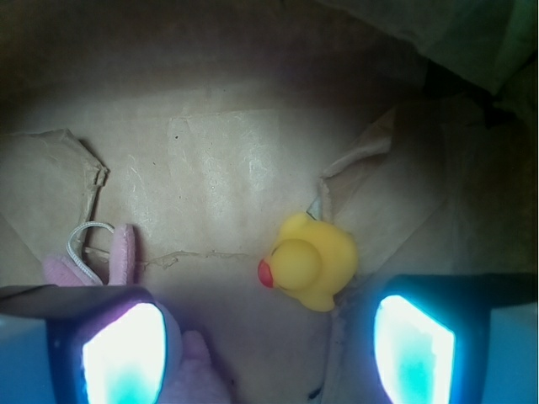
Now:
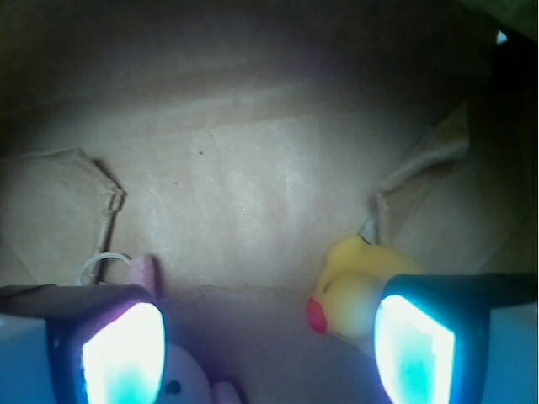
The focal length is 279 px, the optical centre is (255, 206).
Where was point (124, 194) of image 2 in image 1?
[107, 171]
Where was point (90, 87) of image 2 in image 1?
[76, 73]
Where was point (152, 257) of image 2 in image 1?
[132, 227]
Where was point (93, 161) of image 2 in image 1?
[79, 140]
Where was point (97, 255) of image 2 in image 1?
[83, 224]
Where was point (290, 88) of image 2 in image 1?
[256, 84]
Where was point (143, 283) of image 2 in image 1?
[125, 248]
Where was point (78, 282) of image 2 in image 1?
[68, 248]
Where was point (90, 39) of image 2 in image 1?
[77, 31]
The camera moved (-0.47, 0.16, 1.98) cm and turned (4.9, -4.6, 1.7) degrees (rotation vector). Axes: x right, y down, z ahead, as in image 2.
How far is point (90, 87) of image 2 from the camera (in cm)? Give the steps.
Match in image 1: (76, 73)
Lens distortion: too large to triangulate
Estimated depth ≈ 11.0 cm
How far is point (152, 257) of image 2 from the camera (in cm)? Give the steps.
Match in image 1: (132, 227)
Lens distortion: small
Without the rotation = (132, 227) rotated by (-4.9, 4.6, -1.7) degrees = (158, 253)
Parallax in x = 158 - 152 = 6 px, too small to triangulate
Estimated depth ≈ 10.5 cm
